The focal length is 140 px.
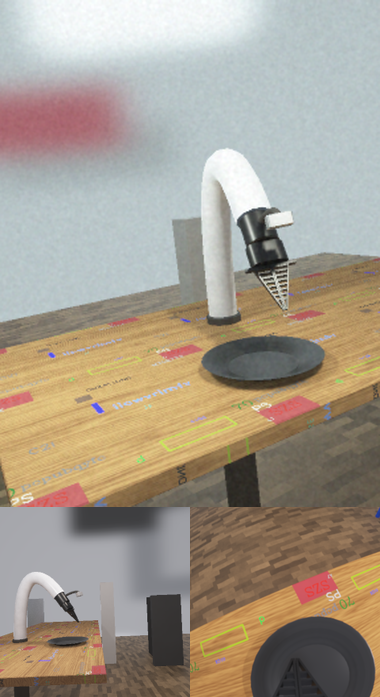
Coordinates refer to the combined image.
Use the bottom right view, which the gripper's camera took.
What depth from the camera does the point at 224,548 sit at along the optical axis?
1298 millimetres

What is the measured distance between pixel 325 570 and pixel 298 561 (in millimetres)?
245

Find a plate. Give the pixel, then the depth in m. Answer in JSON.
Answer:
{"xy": [324, 659], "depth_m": 0.237}

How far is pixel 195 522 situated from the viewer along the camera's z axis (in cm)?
153.6

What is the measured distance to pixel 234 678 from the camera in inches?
9.34

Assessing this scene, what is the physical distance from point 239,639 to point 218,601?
3.222 ft

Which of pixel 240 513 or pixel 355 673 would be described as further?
pixel 240 513

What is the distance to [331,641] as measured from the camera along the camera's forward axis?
243mm

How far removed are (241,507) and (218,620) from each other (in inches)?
72.40

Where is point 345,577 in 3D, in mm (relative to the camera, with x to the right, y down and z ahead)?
(133, -54, 288)

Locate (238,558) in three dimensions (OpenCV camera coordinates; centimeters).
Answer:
(-43.0, -41.8, 124.0)

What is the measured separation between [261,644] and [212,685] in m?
0.15

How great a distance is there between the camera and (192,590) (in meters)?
1.18

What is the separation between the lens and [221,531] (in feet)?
4.56

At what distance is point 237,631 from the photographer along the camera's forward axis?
0.27m

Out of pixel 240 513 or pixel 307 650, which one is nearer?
pixel 307 650

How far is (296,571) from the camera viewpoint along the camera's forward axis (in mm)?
1157
